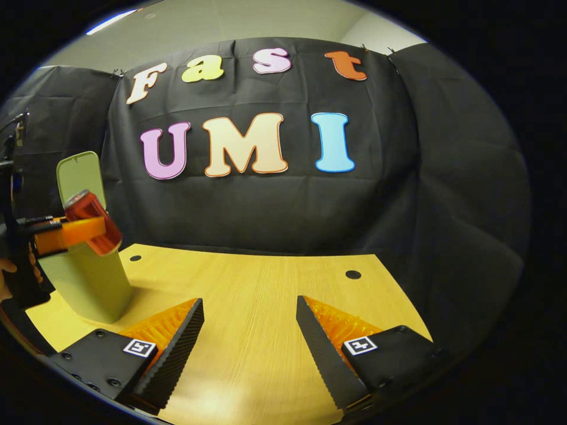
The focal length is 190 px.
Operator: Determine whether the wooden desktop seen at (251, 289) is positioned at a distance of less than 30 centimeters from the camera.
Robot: No
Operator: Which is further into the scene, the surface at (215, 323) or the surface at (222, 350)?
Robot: surface at (215, 323)
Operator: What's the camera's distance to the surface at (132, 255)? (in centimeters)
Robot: 62.1
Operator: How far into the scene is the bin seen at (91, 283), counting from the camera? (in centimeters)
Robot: 21.0
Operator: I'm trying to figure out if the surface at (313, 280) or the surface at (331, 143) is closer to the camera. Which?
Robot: surface at (313, 280)
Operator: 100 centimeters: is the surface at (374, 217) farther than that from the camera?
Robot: No
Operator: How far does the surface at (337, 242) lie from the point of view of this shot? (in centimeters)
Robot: 84.8
